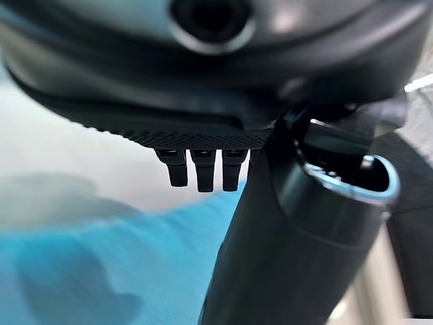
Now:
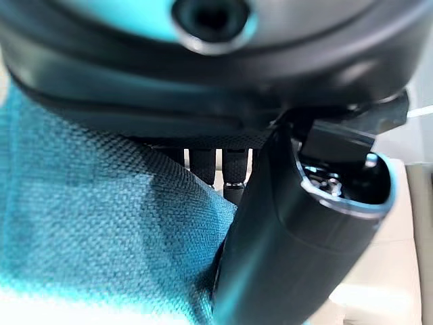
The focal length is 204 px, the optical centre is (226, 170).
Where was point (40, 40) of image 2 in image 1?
on the gripper
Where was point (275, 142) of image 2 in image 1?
on the gripper
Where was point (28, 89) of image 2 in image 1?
on the gripper
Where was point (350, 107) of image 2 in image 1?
on the gripper
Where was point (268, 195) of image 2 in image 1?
on the gripper
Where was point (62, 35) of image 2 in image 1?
on the gripper
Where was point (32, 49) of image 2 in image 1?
on the gripper
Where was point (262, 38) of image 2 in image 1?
moved
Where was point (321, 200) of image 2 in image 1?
moved
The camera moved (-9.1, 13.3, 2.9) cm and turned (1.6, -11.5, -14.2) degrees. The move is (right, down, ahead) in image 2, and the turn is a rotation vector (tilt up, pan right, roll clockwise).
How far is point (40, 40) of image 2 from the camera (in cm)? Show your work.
Match in image 1: it moves with the camera, so can't triangulate
Depth ≈ 4.3 cm
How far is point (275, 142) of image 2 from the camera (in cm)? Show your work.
Match in image 1: it moves with the camera, so can't triangulate
Depth ≈ 6.2 cm
